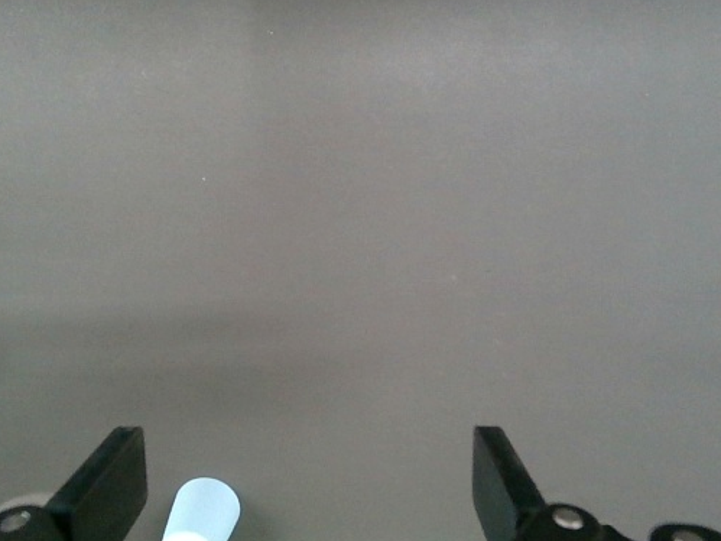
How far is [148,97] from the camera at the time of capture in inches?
21.37

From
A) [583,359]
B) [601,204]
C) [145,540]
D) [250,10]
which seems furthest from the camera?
[145,540]

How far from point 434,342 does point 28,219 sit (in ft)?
1.473

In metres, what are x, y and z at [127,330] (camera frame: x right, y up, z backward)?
(-0.253, -0.065, -0.597)

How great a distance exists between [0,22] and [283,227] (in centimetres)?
34.5

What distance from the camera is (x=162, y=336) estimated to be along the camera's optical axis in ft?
1.966

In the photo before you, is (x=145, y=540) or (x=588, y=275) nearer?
(x=588, y=275)

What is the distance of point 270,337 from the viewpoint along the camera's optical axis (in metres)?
0.602

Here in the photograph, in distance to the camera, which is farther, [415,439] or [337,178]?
[415,439]

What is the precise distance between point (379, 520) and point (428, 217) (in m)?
0.354

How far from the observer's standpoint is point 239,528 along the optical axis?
65.4 centimetres

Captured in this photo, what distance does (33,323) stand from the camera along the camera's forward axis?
0.593 meters

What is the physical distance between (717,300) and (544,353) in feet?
0.618

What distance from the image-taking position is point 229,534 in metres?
0.612

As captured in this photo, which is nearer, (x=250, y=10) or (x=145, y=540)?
(x=250, y=10)

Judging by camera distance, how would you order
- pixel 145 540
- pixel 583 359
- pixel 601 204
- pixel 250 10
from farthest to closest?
pixel 145 540
pixel 583 359
pixel 601 204
pixel 250 10

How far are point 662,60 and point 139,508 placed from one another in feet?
1.961

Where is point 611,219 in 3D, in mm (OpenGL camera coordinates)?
(257, 53, -582)

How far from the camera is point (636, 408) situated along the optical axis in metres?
0.630

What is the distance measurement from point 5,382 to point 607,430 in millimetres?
673

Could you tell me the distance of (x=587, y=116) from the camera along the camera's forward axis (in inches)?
21.96

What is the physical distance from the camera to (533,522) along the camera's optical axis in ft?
0.353

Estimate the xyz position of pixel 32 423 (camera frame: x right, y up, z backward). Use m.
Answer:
(-0.372, -0.173, -0.619)
